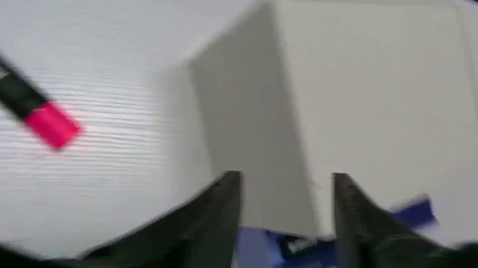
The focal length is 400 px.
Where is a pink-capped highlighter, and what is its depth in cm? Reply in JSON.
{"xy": [37, 108], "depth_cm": 30.6}
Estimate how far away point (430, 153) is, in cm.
34.5
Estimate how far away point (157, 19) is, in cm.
38.6
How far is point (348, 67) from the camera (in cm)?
30.2
